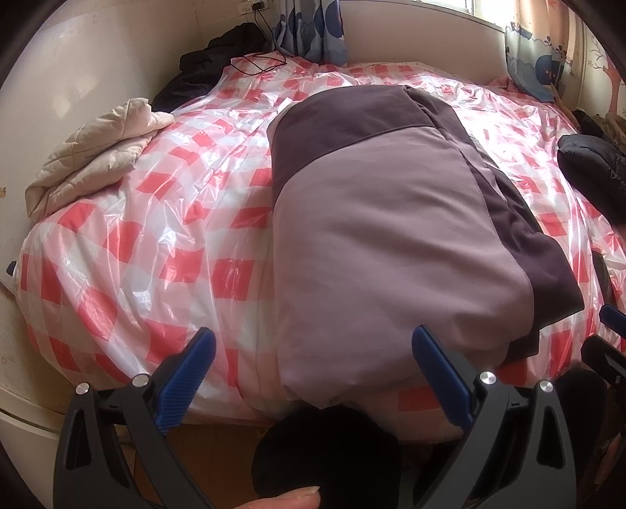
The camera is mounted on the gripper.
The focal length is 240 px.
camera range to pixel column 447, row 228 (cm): 14.1
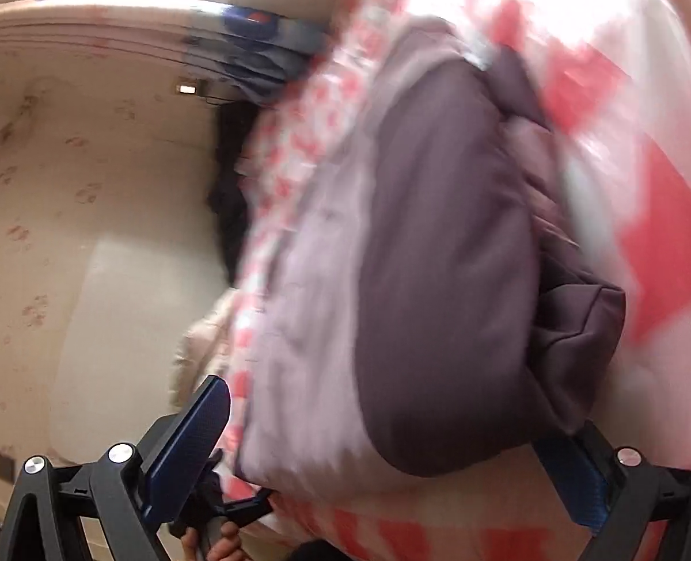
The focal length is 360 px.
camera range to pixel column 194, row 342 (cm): 73.0
